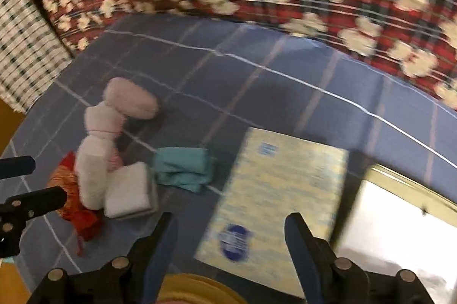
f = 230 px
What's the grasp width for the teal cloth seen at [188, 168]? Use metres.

Just about 0.044m.

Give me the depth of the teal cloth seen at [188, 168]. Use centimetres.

I'd say 24.5cm.

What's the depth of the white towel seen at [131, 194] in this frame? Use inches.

Roughly 8.9in.

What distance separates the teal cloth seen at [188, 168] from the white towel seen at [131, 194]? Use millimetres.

It's about 67mm.

